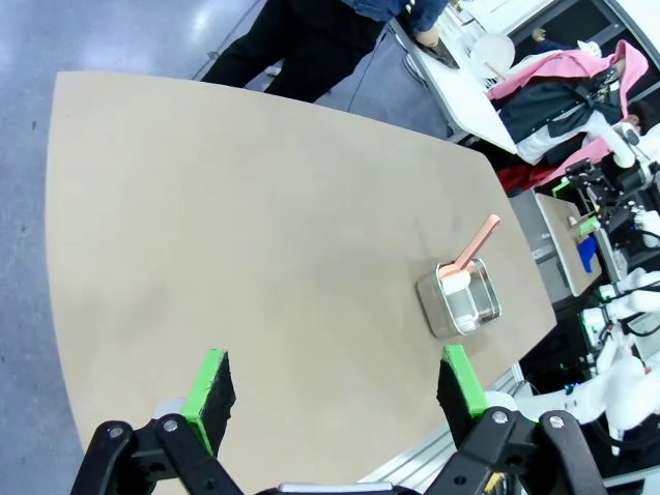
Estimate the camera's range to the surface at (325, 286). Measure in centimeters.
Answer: Somewhere near 50.4 centimeters.
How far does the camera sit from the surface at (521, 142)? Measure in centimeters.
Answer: Approximately 178.4 centimeters.
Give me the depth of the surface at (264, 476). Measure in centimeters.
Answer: Close to 34.1 centimeters.
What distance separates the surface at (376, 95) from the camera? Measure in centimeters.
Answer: Close to 248.2 centimeters.
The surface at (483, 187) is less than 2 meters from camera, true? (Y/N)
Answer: Y.
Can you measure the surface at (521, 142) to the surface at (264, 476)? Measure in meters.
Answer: The distance is about 1.982 meters.
